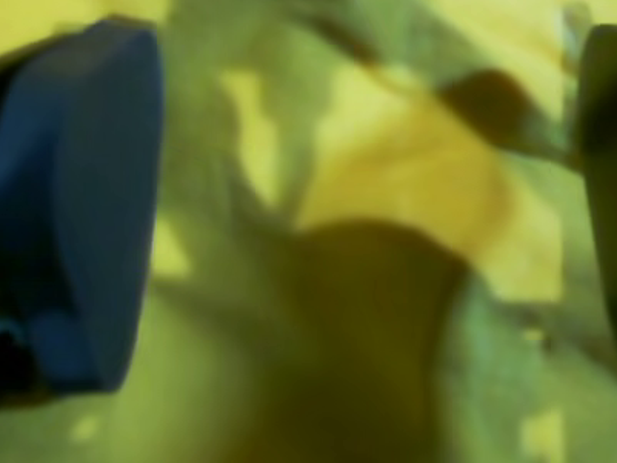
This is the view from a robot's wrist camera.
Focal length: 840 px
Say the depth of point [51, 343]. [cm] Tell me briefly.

The distance from the camera to point [51, 343] is 8.9 centimetres.

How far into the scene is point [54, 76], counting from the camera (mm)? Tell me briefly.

The camera sees point [54, 76] at a depth of 83 millimetres.

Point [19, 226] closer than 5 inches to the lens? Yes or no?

Yes

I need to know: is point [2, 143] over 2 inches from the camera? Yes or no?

Yes

